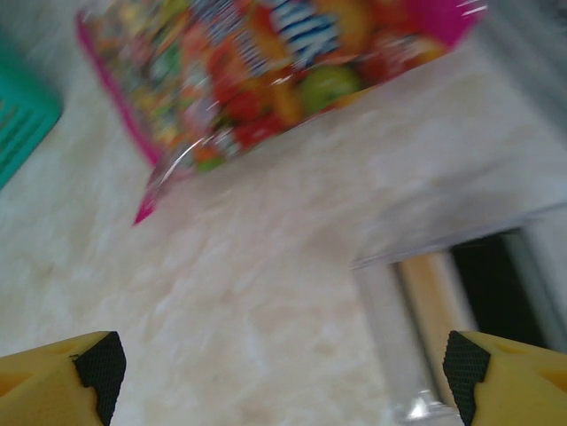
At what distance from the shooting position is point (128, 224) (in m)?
0.29

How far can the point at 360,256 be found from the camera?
24.3cm

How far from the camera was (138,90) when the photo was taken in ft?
0.91

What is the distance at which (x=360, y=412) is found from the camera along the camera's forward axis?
22.7cm

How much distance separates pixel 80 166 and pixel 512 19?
373 millimetres

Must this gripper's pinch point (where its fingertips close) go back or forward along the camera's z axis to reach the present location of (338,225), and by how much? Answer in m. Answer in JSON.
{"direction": "forward", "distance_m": 0.157}

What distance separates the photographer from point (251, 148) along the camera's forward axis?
10.85 inches

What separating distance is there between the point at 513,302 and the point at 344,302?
105 mm

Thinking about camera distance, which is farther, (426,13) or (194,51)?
(194,51)

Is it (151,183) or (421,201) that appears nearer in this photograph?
(421,201)

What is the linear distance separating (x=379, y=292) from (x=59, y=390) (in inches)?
7.92

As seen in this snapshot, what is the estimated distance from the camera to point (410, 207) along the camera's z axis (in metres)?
0.24

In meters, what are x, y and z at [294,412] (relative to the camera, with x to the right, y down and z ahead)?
(0.007, 0.133, 0.237)

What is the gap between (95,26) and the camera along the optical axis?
11.45 inches

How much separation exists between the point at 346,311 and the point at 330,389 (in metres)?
0.05

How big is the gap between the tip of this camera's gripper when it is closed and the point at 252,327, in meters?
0.17

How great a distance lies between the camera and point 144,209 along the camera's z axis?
270 millimetres

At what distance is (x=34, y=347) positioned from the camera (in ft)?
0.96

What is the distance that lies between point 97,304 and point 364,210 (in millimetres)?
228

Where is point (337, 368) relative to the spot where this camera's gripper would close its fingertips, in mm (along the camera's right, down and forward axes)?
(36, 67, 142)

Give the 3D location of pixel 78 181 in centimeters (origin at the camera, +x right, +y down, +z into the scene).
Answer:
(-18.5, -3.2, 31.1)

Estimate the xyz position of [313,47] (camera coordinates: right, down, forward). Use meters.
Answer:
(0.019, -0.108, 0.221)

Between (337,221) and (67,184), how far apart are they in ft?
0.80

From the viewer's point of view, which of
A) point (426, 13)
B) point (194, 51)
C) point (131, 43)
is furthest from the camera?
point (131, 43)

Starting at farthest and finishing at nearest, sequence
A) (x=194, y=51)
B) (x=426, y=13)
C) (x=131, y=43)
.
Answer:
(x=131, y=43)
(x=194, y=51)
(x=426, y=13)

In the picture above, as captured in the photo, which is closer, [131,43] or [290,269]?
[290,269]

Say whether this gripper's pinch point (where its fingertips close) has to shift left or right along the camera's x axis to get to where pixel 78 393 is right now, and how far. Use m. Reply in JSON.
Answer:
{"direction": "left", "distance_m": 0.045}
